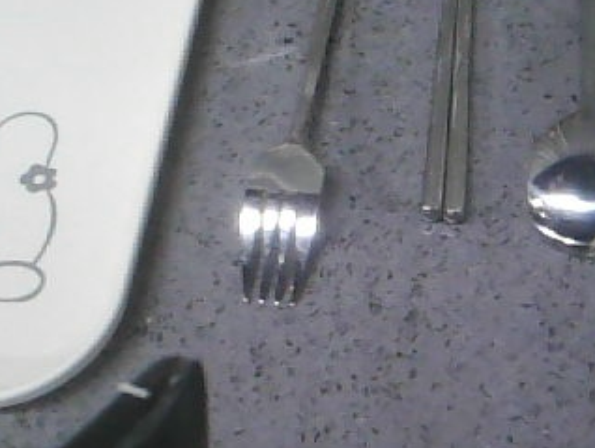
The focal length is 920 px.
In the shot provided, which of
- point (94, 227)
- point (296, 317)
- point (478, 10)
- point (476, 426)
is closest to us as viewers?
point (476, 426)

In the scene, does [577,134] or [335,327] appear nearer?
[335,327]

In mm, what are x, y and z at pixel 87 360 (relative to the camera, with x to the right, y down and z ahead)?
(-57, 37, 265)

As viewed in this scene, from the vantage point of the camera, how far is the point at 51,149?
0.317 meters

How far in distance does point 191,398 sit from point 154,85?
0.758 feet

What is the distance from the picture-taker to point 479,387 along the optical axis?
259 mm

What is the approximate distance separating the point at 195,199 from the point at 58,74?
7.5cm

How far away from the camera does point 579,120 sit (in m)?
0.303

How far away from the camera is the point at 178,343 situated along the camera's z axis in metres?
0.276

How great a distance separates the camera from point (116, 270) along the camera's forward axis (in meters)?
0.280

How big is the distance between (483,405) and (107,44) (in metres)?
0.186

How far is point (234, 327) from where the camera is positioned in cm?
27.7

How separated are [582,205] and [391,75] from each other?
8.3cm

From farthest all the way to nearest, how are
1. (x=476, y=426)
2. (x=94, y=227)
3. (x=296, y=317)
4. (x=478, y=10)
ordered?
(x=478, y=10) > (x=94, y=227) > (x=296, y=317) > (x=476, y=426)

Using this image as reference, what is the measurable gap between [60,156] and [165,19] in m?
0.067

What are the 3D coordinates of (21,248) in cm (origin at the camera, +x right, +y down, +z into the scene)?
(-8.4, 0.7, 29.7)

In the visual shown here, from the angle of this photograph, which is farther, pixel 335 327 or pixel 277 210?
pixel 277 210

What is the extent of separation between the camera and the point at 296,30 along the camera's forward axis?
338mm

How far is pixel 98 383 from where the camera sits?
0.272 m

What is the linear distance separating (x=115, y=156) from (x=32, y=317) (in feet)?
0.196

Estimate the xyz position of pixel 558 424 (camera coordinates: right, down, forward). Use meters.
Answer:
(0.072, 0.055, 0.251)

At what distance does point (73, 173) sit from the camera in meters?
0.311

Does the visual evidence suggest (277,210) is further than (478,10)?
No
